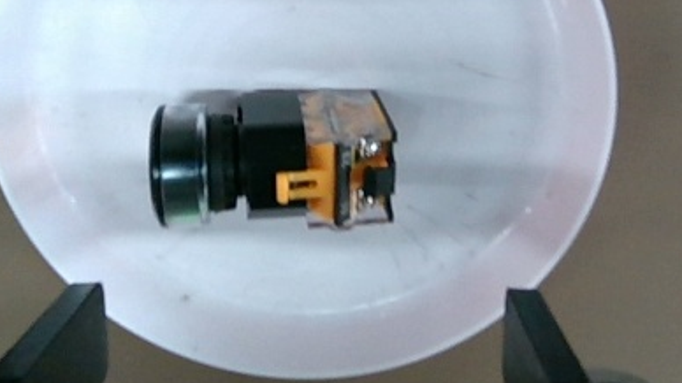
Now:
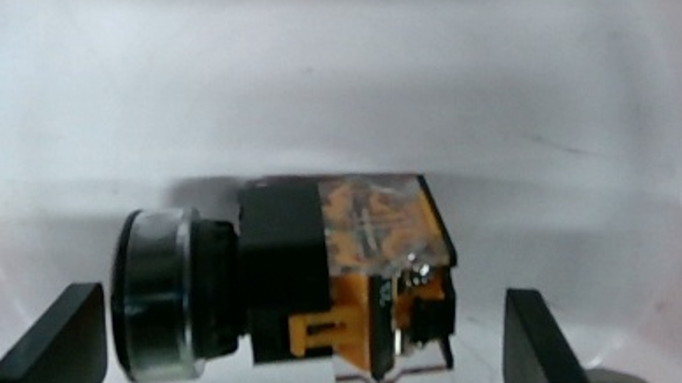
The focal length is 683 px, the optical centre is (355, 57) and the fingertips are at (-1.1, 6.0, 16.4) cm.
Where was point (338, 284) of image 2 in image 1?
[312, 152]
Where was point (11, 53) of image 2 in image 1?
out of view
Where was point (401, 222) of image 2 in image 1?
[358, 115]
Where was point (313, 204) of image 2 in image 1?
[294, 103]
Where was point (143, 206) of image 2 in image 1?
[167, 103]
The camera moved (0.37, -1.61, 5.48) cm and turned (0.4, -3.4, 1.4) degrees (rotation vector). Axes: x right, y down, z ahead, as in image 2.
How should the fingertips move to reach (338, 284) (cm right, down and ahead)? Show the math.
In image 1: (312, 152)
Lens distortion: small
Corrected for the turn = (312, 152) rotated by (-0.4, 3.4, -1.4) degrees = (355, 157)
Parallax in y = 157 - 284 = -127 px
Pixels from centre = 157 - 57 = 100 px
Depth = (focal length × move down - pixels from centre × move ahead) / parallax = (683 × (-1.61) - 100 × 5.48) / (-127) = (-1099.63 - 548) / (-127) = -1647.63 / (-127) = 13.0 cm
Right of the camera = (x - centre x) × depth / focal length = (338 - 355) × 13.0 / 683 = -0.3 cm
Down from the camera = (y - centre y) × depth / focal length = (284 - 57) × 13.0 / 683 = 4.3 cm
From the fingertips = (right, down, depth) - fingertips = (-0.3, 4.3, 13.0) - (-1.1, 6.0, 16.4) = (0.8, -1.7, -3.4) cm
If I closed now, would that point be between the fingertips? no
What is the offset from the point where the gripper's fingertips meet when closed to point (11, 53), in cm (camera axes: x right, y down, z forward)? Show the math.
In image 1: out of view, so can't triangulate
Depth ≈ 14.8 cm
Right of the camera = (x - centre x) × depth / focal length = (11 - 355) × 14.8 / 683 = -7.5 cm
Down from the camera = (y - centre y) × depth / focal length = (53 - 57) × 14.8 / 683 = -0.1 cm
From the fingertips = (right, down, depth) - fingertips = (-7.5, -0.1, 14.8) - (-1.1, 6.0, 16.4) = (-6.4, -6.1, -1.6) cm
If I closed now, would that point be between the fingertips? no
